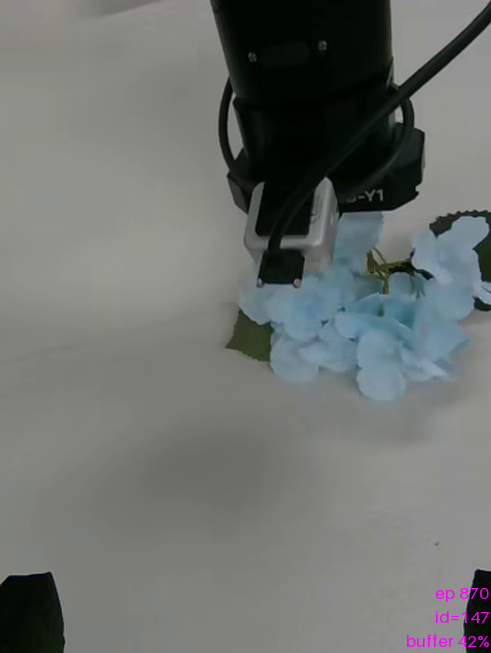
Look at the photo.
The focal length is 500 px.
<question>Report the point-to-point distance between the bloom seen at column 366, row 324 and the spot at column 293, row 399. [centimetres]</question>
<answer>8.5</answer>
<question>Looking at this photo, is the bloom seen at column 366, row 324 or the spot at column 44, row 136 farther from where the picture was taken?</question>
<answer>spot at column 44, row 136</answer>
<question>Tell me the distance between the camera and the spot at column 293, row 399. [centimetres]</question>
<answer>36.6</answer>
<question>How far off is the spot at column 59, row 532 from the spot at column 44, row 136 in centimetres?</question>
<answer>40.6</answer>
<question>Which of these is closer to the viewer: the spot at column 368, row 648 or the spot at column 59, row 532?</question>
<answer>spot at column 368, row 648</answer>
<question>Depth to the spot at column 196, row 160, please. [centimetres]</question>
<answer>48.6</answer>
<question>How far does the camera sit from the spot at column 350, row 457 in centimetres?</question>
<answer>34.1</answer>
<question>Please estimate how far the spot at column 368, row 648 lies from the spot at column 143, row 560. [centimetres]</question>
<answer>15.4</answer>
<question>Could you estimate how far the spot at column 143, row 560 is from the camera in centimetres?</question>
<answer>33.1</answer>
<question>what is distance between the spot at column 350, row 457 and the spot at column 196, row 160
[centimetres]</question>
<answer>31.5</answer>
